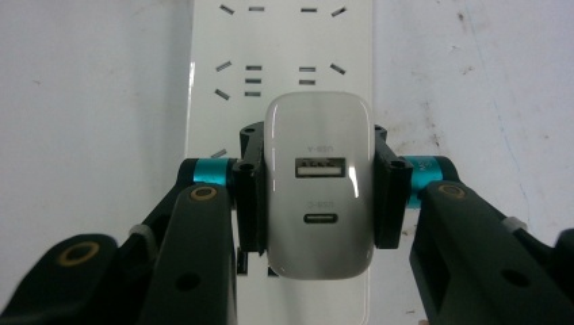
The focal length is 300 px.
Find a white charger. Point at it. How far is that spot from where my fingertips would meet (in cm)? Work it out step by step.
Where the fingertips would meet: at (310, 179), depth: about 11.2 cm
White charger: at (320, 126), depth: about 9.3 cm
Forward = object depth - fingertip depth = 9.3 - 11.2 = -1.9 cm
Right of the fingertips: about 0.2 cm
Down from the fingertips: about -1.8 cm
Distance = sqrt(forward^2 + right^2 + down^2) = sqrt((-1.9)^2 + 0.2^2 + (-1.8)^2) = 2.6 cm
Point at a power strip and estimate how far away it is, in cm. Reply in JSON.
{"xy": [275, 48], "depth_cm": 13.9}
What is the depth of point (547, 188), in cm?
16.1
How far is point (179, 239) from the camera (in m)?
0.060
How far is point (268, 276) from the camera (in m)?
0.131
